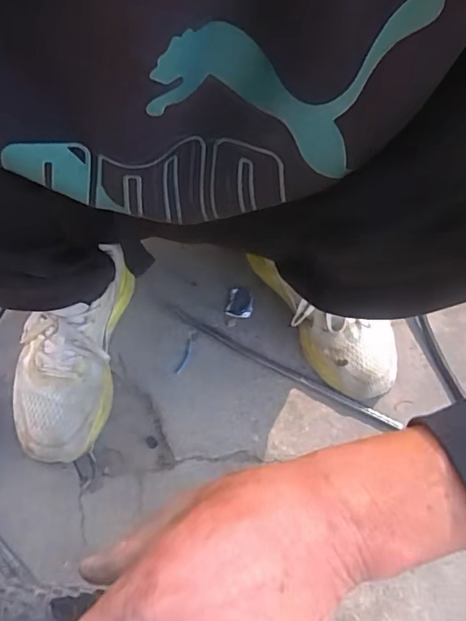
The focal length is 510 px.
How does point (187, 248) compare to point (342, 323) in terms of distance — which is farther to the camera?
point (187, 248)

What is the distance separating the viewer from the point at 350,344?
579 millimetres

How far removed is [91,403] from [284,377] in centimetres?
22.4

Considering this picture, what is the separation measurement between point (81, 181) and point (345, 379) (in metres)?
0.408

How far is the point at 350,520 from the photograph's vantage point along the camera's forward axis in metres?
0.216

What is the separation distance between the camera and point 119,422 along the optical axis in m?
0.609

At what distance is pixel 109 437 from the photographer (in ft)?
1.976

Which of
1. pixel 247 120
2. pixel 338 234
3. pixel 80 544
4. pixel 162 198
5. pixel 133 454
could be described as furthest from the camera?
pixel 133 454

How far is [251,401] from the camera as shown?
0.606 meters

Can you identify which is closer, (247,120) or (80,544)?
(247,120)

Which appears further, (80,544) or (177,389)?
(177,389)

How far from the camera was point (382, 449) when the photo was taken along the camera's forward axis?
0.226 meters

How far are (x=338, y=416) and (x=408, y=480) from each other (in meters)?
0.406

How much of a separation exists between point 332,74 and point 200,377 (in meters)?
0.450

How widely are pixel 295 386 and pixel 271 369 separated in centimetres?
3.5

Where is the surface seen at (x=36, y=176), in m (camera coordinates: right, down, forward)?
(-0.105, -0.072, 0.274)

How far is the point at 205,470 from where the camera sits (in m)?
0.583

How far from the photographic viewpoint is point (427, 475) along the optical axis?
21.4cm

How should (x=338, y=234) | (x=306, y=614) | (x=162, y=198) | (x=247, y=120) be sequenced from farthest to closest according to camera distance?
(x=338, y=234), (x=162, y=198), (x=247, y=120), (x=306, y=614)

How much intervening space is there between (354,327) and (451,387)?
0.479 feet

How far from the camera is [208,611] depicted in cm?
19.6

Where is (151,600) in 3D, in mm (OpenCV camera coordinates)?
(-31, 111, 198)

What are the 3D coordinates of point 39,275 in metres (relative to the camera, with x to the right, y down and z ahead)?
(-0.157, -0.029, 0.419)
